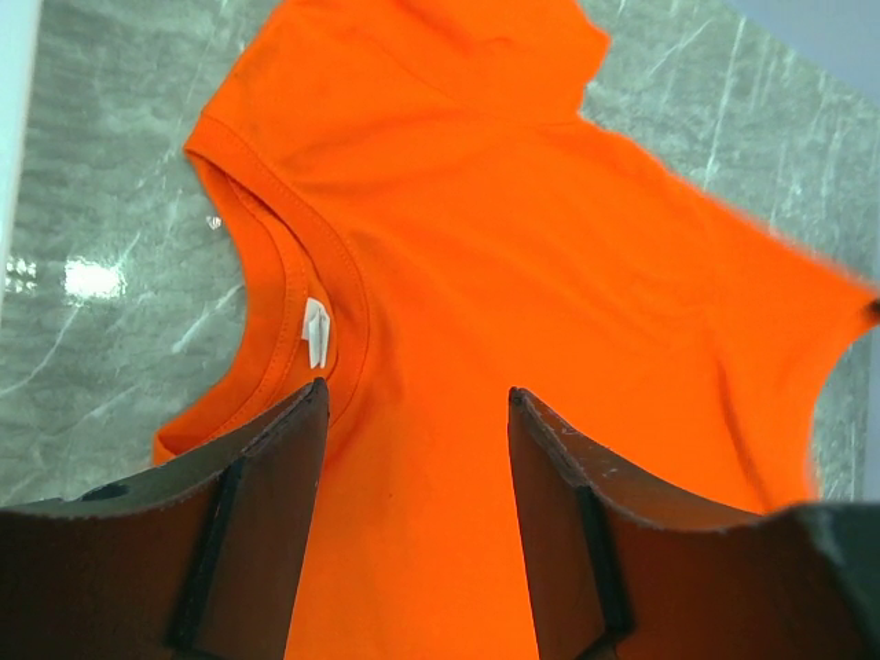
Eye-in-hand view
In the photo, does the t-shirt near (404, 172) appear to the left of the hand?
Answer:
yes
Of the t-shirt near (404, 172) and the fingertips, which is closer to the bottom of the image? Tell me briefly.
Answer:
The fingertips are nearer the bottom of the image than the t-shirt near (404, 172).
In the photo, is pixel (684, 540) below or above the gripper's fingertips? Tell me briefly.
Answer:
Pixel (684, 540) appears below the gripper's fingertips in the photo.
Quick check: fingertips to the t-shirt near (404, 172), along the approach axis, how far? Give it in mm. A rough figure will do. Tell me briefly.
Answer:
Roughly 193 millimeters ahead of the tips.
